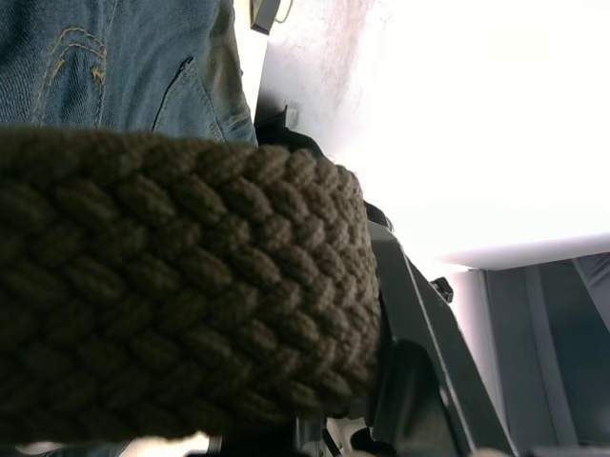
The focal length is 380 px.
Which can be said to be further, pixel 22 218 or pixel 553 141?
pixel 553 141

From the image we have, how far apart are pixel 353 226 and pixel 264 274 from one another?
19 millimetres

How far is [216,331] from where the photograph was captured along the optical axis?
0.06 metres

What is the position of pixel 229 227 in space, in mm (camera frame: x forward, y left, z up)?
(58, 12, 0)

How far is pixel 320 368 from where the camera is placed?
5.9cm

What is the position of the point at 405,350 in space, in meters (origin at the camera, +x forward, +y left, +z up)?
(0.061, -0.016, -0.020)

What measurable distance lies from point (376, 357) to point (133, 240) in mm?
43

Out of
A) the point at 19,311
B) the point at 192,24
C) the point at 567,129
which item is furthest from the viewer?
the point at 567,129

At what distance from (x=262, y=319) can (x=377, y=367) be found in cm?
2.2

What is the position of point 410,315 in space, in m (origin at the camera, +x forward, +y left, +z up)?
(0.064, -0.018, -0.015)

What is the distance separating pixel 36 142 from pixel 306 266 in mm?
43

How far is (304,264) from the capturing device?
6.0cm

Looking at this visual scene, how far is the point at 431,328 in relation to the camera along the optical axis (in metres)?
0.06

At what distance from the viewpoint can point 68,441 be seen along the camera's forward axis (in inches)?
1.98

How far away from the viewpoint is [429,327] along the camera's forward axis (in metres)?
0.06

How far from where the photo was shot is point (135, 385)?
0.05 meters

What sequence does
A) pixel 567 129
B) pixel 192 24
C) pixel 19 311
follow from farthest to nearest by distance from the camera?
pixel 567 129 > pixel 192 24 > pixel 19 311

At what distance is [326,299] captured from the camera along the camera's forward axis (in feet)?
0.20

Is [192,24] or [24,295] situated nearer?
[24,295]

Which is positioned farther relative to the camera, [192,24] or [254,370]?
[192,24]

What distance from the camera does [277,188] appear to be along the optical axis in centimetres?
6.1

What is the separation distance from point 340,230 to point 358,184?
14 mm
